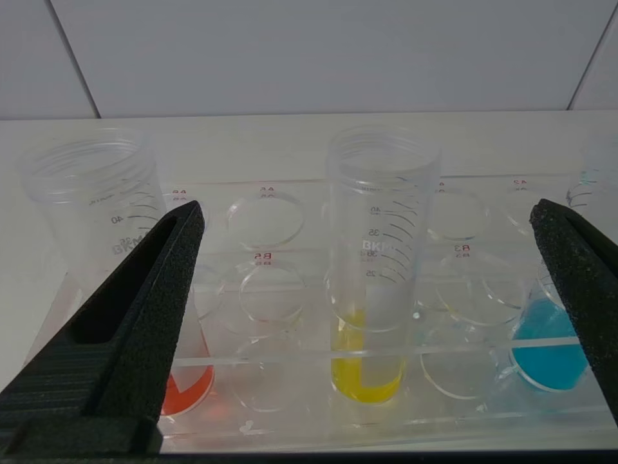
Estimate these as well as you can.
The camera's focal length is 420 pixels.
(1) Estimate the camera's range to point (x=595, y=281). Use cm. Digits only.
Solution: 8.5
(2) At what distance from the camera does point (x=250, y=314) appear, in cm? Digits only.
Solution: 21.9
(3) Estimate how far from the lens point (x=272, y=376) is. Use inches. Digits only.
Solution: 7.7
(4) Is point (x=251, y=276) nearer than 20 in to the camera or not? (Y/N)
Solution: Y
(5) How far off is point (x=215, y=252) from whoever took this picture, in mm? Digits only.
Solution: 252
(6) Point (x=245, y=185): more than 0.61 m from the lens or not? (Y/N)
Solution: N
